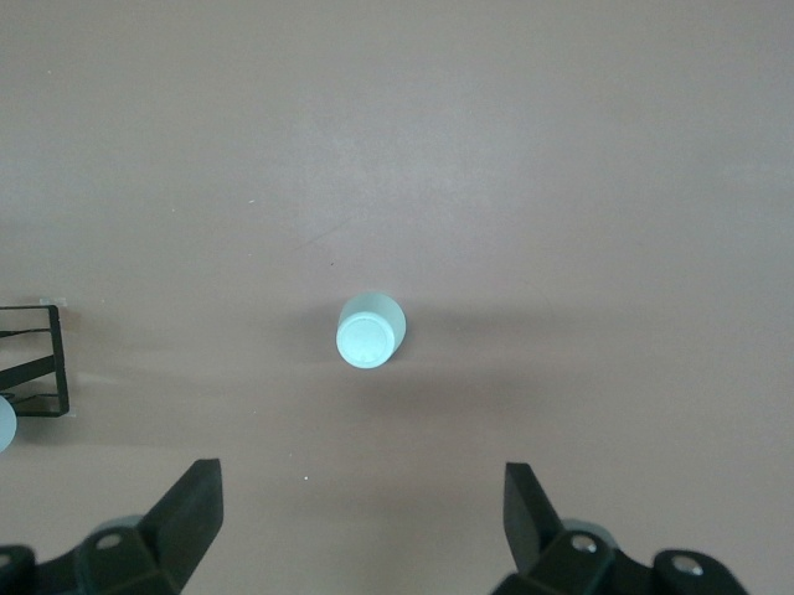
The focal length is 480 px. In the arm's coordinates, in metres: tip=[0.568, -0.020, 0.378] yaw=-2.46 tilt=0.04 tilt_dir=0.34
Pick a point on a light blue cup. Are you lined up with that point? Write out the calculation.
Light blue cup: pixel (370, 334)
Where the gripper would land: (398, 323)
Error right in the picture ≈ -0.027 m
Error up in the picture ≈ -0.004 m
Picture right, in the arm's axes = (cos(yaw), sin(yaw)) = (cos(-2.46), sin(-2.46)) = (-0.777, -0.630)
Picture up, in the arm's axes = (-sin(yaw), cos(yaw)) = (0.630, -0.777)
Move = error right × picture right + error up × picture up = -0.027 × (-0.777, -0.630) + (-0.004) × (0.630, -0.777) = (0.018, 0.020) m
Goal = tip + move = (0.568, -0.020) + (0.018, 0.020) = (0.586, 0.000) m
Length of the move = √(0.018² + 0.020²) = 0.027 m
Lined up (within 0.02 m)? 0.027 ≥ 0.02, so no
